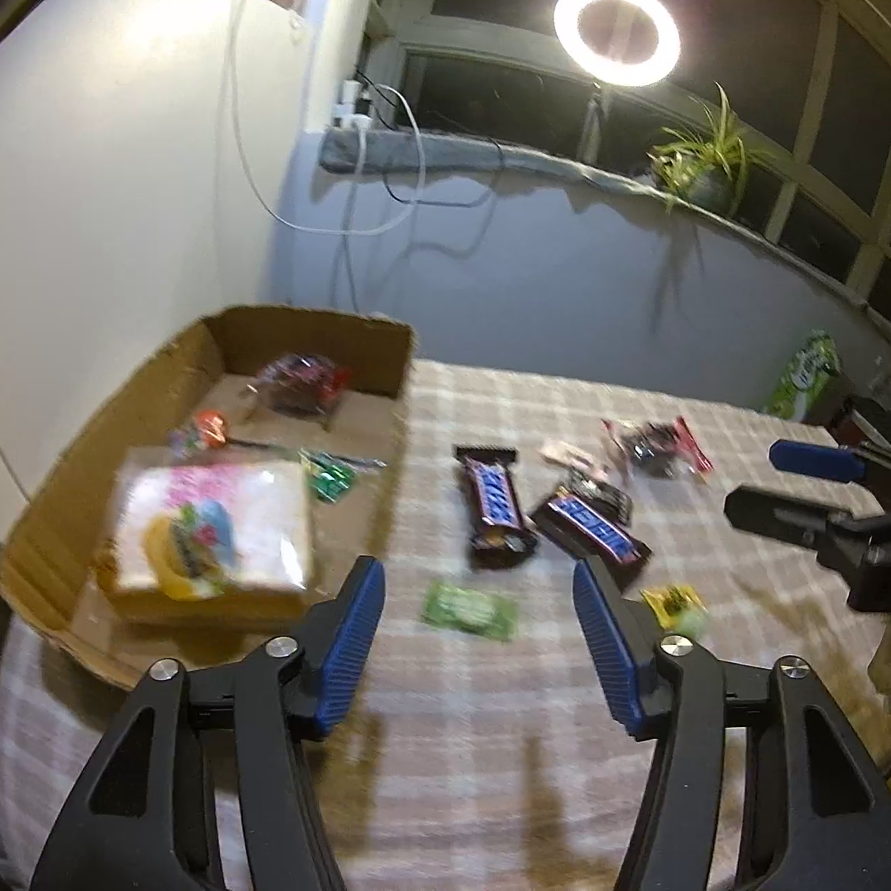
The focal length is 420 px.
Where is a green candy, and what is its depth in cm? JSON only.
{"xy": [470, 609], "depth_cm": 20.1}
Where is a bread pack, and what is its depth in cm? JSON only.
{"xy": [212, 520], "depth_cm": 14.3}
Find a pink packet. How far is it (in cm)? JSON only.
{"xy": [570, 455], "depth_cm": 30.2}
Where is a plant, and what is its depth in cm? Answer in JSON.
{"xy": [706, 164], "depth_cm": 54.6}
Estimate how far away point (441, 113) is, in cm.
73.8
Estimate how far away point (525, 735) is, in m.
0.157
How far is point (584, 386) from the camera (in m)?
0.389
